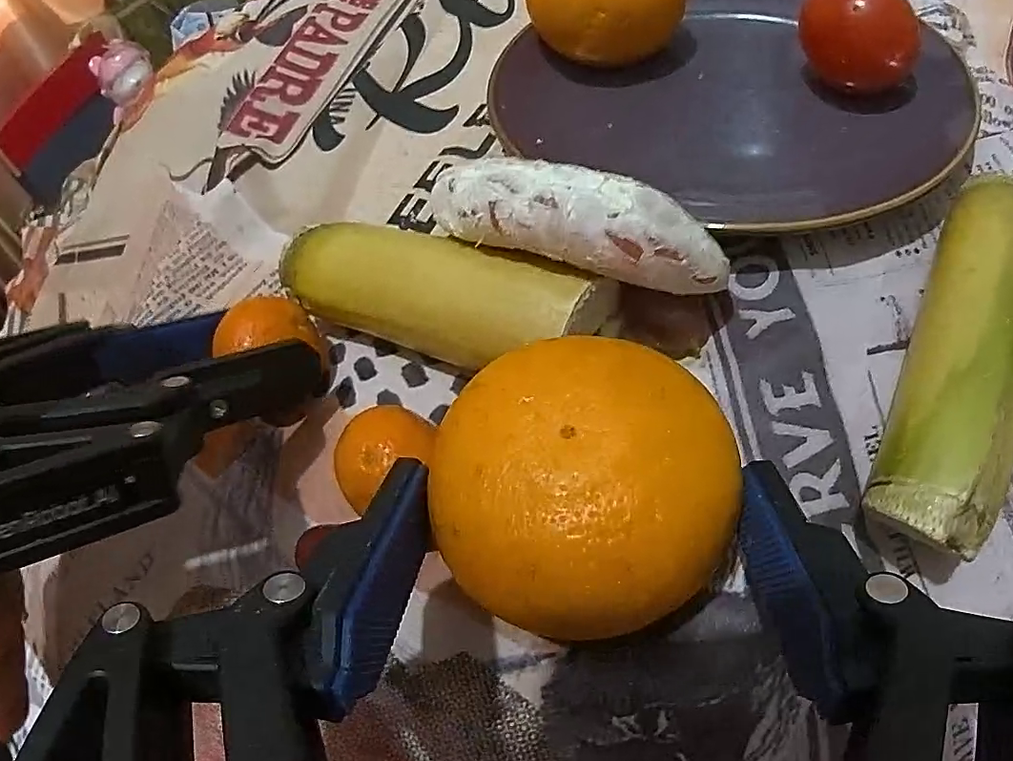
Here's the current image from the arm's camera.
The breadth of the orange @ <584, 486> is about 2 inches.
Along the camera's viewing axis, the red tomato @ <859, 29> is 7 inches out.
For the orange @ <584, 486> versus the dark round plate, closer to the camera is the orange.
